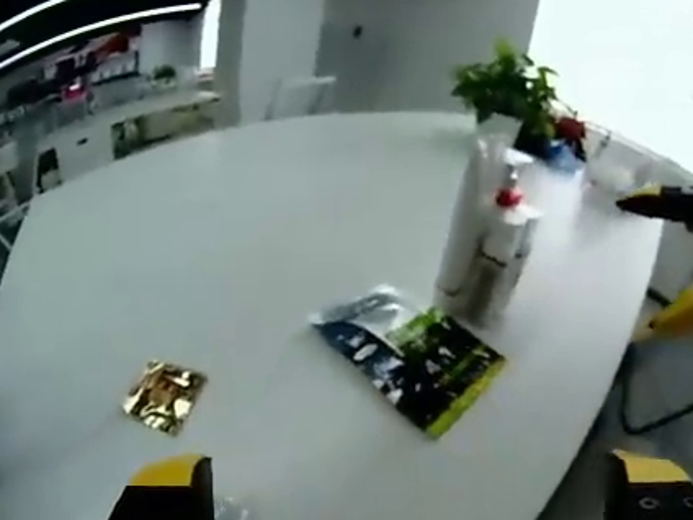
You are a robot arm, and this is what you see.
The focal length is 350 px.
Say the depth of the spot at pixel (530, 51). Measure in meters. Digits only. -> 1.93
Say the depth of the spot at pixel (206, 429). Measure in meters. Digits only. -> 0.23
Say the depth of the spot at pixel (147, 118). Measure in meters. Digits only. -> 3.63
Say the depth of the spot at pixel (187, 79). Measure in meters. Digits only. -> 3.95
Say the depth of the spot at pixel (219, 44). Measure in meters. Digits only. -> 2.40
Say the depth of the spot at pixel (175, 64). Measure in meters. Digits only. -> 4.26
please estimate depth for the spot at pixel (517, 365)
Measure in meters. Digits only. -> 0.29
